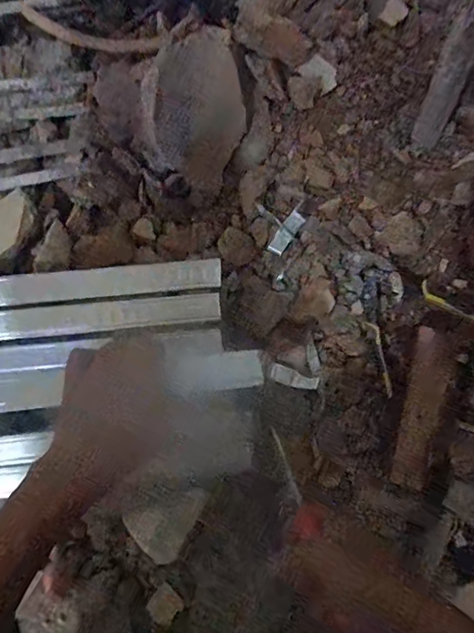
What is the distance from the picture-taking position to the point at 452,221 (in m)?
0.614

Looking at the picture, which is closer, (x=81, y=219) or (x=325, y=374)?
(x=325, y=374)

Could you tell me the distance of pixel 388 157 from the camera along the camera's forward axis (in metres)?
0.692

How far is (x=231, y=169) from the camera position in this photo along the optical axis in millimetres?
675

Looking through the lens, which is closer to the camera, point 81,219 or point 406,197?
point 406,197

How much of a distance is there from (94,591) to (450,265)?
2.221 ft

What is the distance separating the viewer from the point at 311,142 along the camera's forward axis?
69.2cm

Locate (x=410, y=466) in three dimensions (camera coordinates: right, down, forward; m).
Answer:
(0.230, 0.199, 0.599)

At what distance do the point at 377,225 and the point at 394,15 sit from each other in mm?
321

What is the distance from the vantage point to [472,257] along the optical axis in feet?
1.992

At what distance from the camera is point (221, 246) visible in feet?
2.211

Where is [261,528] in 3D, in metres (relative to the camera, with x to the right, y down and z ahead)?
(0.035, 0.297, 0.632)

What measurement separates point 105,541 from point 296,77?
738 mm

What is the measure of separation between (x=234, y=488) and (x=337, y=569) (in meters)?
0.171

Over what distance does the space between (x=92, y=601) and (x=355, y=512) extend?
15.46 inches

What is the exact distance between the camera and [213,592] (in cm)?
63.1

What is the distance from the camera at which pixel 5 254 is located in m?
0.669

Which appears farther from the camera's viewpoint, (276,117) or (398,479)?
(276,117)

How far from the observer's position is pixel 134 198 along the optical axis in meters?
0.706

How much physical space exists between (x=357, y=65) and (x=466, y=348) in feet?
1.461

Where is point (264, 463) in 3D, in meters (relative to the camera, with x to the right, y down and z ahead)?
(0.039, 0.206, 0.633)
